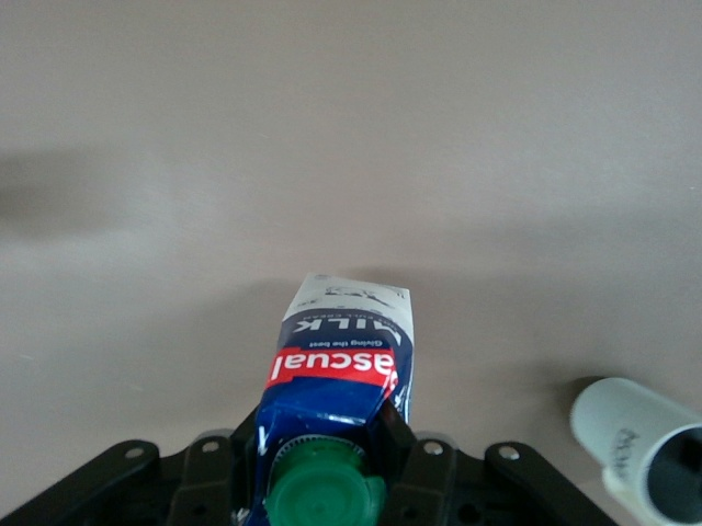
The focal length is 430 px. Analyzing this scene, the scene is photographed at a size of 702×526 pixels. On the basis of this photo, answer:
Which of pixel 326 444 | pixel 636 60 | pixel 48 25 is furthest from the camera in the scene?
pixel 636 60

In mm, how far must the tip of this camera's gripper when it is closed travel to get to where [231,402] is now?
265

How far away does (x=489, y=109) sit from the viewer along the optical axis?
38.1cm

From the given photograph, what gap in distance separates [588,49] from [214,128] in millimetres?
342

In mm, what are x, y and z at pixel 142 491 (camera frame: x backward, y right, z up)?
(-104, -53, -55)

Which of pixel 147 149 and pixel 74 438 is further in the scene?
pixel 74 438

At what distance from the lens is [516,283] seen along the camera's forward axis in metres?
0.398

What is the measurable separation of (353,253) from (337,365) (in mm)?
248

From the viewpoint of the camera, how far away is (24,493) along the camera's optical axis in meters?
0.400

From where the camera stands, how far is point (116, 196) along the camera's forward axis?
375 millimetres

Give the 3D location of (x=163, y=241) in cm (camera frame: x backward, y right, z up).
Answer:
(-38.1, -17.1, 2.3)

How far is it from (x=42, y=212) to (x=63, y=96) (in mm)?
102

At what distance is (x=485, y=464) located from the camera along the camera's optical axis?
0.372ft

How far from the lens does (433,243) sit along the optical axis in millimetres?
391

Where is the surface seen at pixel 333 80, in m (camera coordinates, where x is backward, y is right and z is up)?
(-0.373, -0.018, 0.165)

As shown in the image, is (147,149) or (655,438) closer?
(655,438)

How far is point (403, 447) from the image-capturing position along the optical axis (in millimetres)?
122

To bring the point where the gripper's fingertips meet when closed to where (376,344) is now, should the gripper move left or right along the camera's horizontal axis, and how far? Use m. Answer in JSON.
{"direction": "right", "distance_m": 0.019}

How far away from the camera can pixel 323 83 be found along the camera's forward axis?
37.3cm

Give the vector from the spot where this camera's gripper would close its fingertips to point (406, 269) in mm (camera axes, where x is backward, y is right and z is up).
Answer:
(-228, 58, 61)

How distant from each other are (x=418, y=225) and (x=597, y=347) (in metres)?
0.212

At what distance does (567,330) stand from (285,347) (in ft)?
1.105

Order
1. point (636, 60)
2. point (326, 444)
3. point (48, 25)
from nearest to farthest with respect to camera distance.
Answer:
1. point (326, 444)
2. point (48, 25)
3. point (636, 60)

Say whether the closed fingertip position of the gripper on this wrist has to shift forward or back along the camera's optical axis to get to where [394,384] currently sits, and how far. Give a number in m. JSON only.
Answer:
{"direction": "back", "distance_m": 0.019}

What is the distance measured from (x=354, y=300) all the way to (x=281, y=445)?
3.55 inches

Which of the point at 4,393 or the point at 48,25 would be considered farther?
the point at 4,393

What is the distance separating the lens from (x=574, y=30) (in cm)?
37.7
